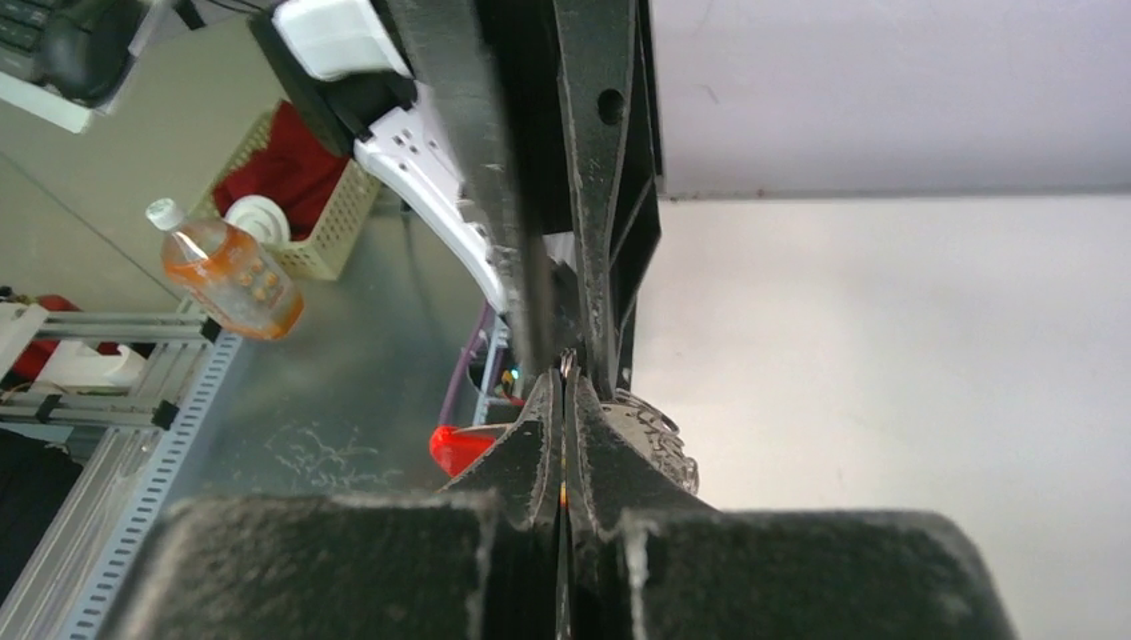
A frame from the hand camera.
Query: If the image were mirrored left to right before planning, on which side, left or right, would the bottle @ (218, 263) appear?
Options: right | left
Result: right
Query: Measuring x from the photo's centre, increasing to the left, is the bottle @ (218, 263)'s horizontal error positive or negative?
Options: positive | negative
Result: positive
